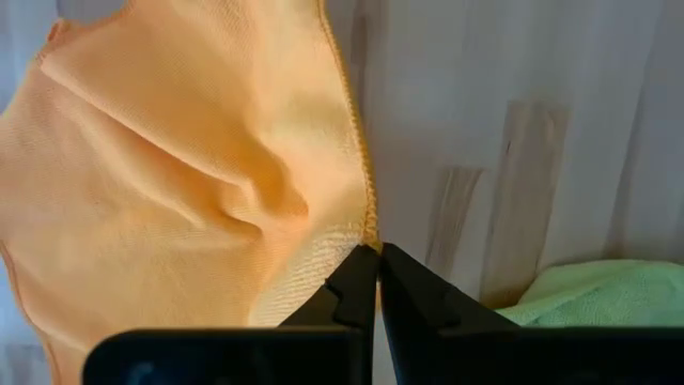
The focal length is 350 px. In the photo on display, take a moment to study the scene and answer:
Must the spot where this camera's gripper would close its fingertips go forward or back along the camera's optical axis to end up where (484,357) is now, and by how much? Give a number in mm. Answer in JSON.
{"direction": "back", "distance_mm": 69}

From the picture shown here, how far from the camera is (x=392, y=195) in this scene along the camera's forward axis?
0.25m

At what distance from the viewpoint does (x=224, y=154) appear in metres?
0.24

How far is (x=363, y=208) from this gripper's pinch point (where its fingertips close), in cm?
1.8

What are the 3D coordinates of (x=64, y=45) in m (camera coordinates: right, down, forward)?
(-0.182, -0.097, 0.222)

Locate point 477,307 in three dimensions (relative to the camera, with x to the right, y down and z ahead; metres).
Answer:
(0.025, 0.021, 0.065)

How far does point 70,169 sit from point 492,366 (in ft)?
1.01

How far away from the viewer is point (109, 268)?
0.27 m

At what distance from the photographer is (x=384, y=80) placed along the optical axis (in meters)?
0.24

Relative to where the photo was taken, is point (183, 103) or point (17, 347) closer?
point (183, 103)

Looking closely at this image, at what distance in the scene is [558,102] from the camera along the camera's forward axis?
23.4cm

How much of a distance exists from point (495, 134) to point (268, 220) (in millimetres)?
171

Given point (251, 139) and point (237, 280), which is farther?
point (237, 280)

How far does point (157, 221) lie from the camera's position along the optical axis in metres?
0.26

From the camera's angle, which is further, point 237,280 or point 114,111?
point 237,280

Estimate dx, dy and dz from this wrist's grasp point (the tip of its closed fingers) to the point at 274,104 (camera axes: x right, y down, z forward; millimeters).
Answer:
(-55, -77, 108)

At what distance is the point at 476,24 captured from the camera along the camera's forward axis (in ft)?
0.74

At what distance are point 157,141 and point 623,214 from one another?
0.34 metres

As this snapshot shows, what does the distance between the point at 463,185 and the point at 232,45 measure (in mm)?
186

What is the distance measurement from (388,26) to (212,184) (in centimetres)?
16.5

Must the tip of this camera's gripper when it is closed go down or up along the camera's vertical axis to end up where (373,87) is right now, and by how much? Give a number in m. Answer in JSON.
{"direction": "up", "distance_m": 0.094}

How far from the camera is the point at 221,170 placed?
0.792ft

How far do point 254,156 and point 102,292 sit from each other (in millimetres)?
171

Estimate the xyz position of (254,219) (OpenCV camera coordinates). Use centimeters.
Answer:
(-6.6, 1.8, 25.3)

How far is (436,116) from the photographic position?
0.24 metres
